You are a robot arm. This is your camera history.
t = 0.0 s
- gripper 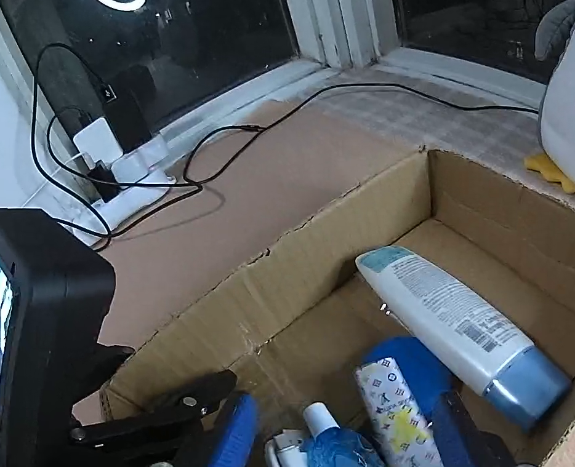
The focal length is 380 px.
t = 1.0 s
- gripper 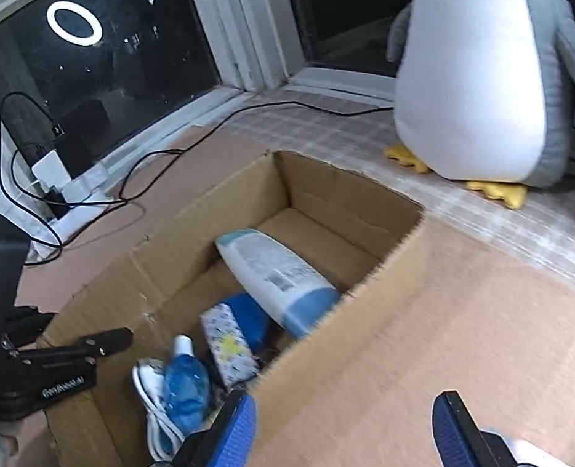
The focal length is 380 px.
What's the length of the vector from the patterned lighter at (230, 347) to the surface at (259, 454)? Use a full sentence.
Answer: The patterned lighter at (230, 347) and the surface at (259, 454) sit about 6.9 cm from each other.
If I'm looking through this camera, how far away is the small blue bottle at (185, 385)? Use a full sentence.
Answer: The distance between the lens and the small blue bottle at (185, 385) is 22.3 cm.
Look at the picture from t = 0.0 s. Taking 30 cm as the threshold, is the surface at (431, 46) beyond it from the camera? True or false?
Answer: true
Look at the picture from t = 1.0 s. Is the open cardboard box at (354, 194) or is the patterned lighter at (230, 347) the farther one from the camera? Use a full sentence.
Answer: Seen from the camera, of the open cardboard box at (354, 194) and the patterned lighter at (230, 347) the further one is the open cardboard box.
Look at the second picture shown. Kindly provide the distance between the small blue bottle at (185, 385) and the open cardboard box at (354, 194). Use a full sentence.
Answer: The Euclidean distance from the small blue bottle at (185, 385) to the open cardboard box at (354, 194) measures 17.7 cm.
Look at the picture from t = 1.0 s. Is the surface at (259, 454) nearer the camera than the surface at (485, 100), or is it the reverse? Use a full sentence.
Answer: Weighing the surface at (259, 454) against the surface at (485, 100) for camera distance, the nearer is the surface at (259, 454).
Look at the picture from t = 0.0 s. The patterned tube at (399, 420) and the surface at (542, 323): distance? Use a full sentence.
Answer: distance from the patterned tube at (399, 420) to the surface at (542, 323) is roughly 11.3 cm
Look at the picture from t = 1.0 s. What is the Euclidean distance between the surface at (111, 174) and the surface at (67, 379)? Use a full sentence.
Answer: The segment joining the surface at (111, 174) and the surface at (67, 379) has a length of 42.2 cm.
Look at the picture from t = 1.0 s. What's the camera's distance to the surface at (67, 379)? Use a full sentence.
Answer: Along the camera's viewing axis, the surface at (67, 379) is 19.9 cm out.
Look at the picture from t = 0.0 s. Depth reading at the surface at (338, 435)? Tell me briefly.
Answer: The surface at (338, 435) sits 16.1 cm from the camera.
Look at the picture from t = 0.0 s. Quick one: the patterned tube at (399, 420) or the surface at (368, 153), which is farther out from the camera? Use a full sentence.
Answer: Of the surface at (368, 153) and the patterned tube at (399, 420), the one sitting further away is the surface at (368, 153).
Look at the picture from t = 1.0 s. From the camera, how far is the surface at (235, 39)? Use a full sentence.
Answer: The distance from the camera to the surface at (235, 39) is 59.2 cm.
